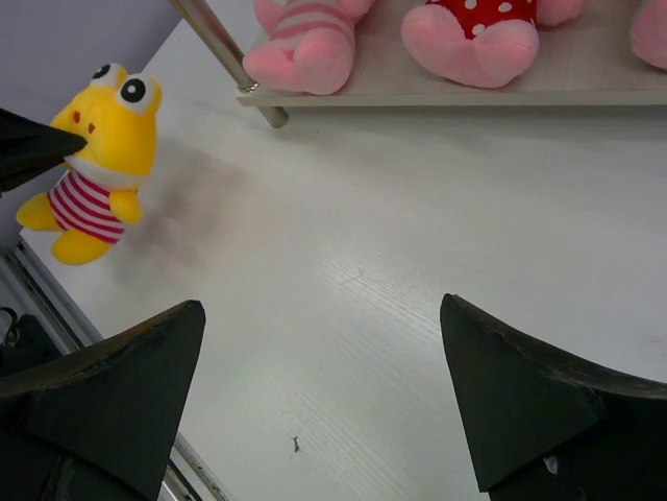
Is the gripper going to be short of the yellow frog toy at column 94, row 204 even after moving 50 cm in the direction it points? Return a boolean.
false
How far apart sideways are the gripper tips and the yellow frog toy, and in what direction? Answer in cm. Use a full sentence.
The left/right gap between the gripper fingers and the yellow frog toy measures 22.9 cm left.
